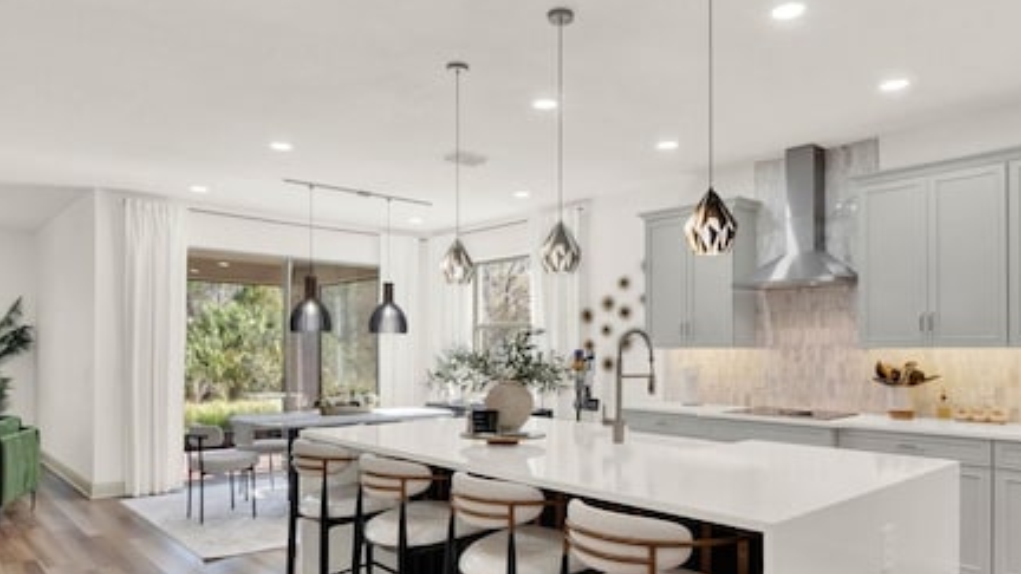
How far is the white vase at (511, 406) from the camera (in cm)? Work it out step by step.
Endpoints: (508, 380), (508, 433)
Real size ~ 26.5 cm
Size in the image = 433 - 380 = 53 px
Focal length ~ 750 px
Depth = focal length * real size / size in the image = 750 * 26.5 / 53 = 375.0 cm
